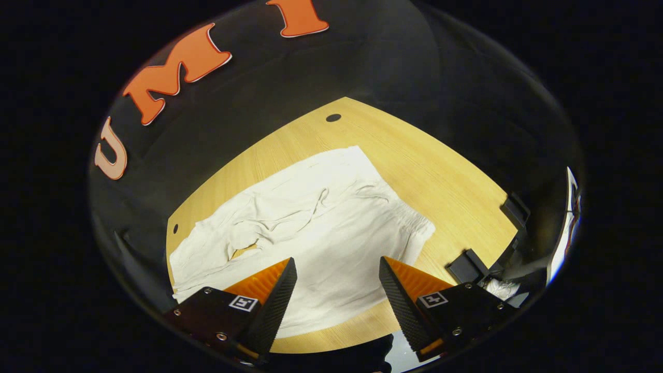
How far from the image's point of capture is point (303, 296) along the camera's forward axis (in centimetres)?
22.9

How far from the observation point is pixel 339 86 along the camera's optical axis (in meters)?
0.56

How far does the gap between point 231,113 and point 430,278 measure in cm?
62.2

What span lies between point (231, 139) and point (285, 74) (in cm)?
31.4

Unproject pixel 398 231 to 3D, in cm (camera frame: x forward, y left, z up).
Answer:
(26.2, -11.4, -8.0)

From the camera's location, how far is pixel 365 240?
270 mm

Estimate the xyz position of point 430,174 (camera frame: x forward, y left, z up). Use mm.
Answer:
(320, -215, 39)

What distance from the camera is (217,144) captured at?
1.510 feet

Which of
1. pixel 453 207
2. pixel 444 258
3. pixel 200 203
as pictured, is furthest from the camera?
pixel 200 203

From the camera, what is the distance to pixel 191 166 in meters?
0.44

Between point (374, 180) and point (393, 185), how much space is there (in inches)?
1.71

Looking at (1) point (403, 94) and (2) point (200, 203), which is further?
(1) point (403, 94)

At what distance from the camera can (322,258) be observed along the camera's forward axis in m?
0.27

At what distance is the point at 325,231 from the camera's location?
0.30m

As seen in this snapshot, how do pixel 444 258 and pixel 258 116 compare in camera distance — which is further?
pixel 258 116

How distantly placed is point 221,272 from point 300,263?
215mm

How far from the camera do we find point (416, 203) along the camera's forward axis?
0.960ft
